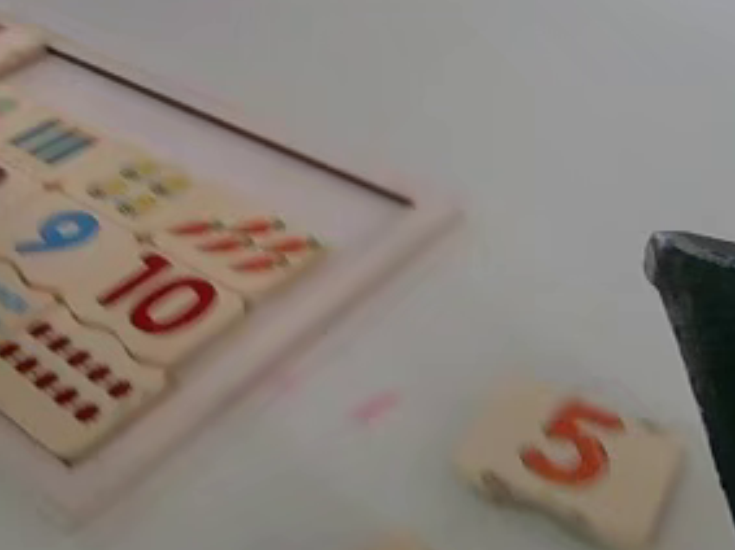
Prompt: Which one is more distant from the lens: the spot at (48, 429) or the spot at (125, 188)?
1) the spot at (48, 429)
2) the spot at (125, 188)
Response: 2

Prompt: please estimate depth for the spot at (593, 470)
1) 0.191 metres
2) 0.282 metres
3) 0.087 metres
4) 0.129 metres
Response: 1

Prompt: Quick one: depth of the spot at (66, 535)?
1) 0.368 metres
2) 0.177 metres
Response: 2

